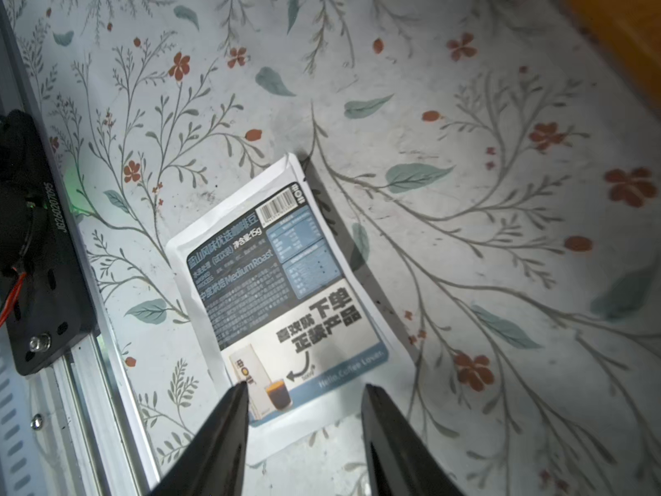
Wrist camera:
The distance between the camera and point <162, 149> comes out to 18 cm.
Comparing how far point <445, 340> and point <169, 466> are from the camera, the nearer is point <445, 340>.
Measured point to point, point <532, 473> and point <169, 466> are 18 cm apart.
As the crow flies, point <313, 176> to point <312, 99> is 4 cm.
In the real scene, point <612, 96> and point <445, 340> are separated by 12 cm, point to point.
The depth of point <532, 473> is 12 cm.
